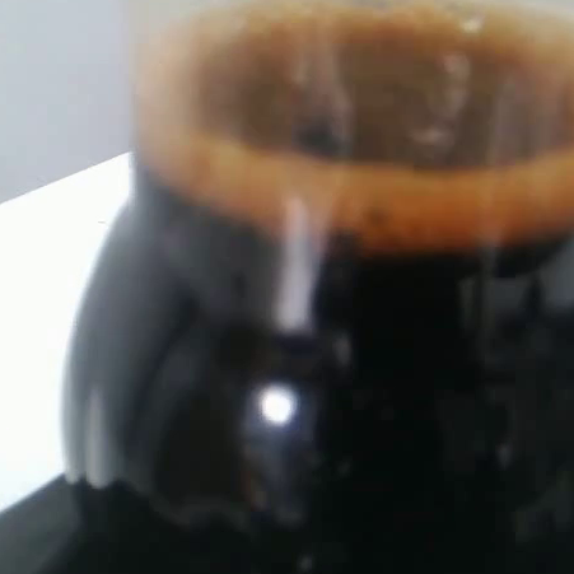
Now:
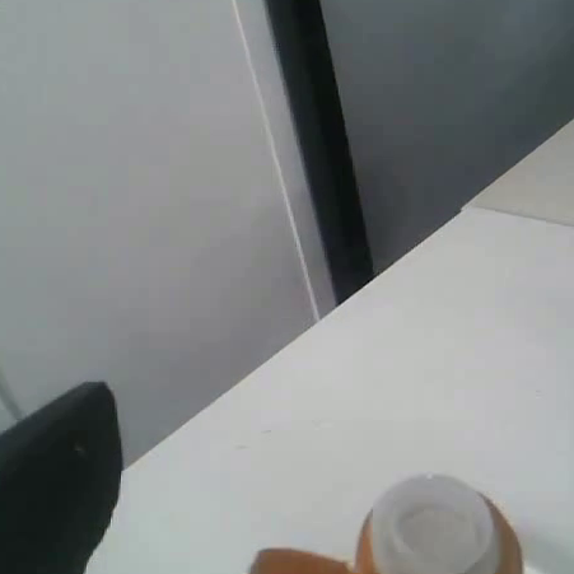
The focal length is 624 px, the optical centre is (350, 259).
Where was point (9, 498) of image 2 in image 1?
on the gripper
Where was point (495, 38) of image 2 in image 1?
out of view
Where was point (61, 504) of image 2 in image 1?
on the gripper
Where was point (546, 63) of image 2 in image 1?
out of view
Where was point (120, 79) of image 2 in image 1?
out of view
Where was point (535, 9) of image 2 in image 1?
out of view
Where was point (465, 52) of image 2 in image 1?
out of view
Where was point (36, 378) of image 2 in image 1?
out of view
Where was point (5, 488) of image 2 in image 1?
on the gripper
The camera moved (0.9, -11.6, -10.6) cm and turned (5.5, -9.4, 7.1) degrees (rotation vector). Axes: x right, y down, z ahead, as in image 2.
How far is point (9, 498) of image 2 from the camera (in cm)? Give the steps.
Match in image 1: it moves with the camera, so can't triangulate
Depth ≈ 8.4 cm
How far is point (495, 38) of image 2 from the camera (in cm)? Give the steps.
Match in image 1: out of view, so can't triangulate
Depth ≈ 132.4 cm
